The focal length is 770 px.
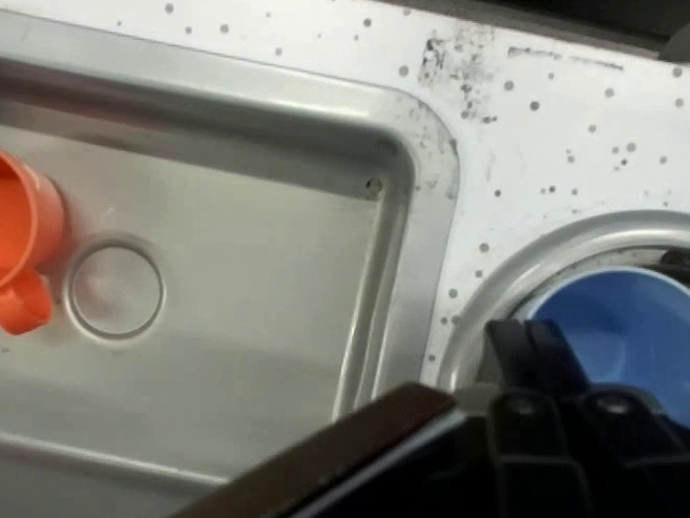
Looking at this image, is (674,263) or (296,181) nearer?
(674,263)

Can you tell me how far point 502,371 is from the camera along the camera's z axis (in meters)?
0.154

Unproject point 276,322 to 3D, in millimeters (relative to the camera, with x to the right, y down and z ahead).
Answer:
(-29, 27, 329)

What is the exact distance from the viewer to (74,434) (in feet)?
1.114

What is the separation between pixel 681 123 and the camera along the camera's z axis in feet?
0.809

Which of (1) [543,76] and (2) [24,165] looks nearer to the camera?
(1) [543,76]

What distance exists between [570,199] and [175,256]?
16.8 cm

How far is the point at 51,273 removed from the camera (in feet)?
1.106

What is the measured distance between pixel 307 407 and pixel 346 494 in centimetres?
23.4

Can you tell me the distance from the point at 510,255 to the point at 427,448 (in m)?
0.151

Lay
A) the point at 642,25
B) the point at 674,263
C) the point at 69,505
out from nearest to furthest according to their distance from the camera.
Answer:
the point at 674,263 → the point at 69,505 → the point at 642,25

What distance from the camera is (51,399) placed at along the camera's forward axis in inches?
13.38

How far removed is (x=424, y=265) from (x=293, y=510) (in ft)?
0.539

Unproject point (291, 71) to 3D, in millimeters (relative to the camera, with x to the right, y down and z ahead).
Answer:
(-17, -60, 253)

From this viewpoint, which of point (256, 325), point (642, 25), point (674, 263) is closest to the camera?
point (674, 263)

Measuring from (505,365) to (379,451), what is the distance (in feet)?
0.190

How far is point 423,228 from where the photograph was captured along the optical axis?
25.1cm

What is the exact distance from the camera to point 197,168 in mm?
330

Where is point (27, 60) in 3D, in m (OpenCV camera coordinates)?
(-0.102, -0.064, 0.261)

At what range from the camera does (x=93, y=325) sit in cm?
33.7

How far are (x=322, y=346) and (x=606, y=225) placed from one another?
13.4 centimetres

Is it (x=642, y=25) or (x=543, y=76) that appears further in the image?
(x=642, y=25)

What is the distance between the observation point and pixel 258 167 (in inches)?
12.88
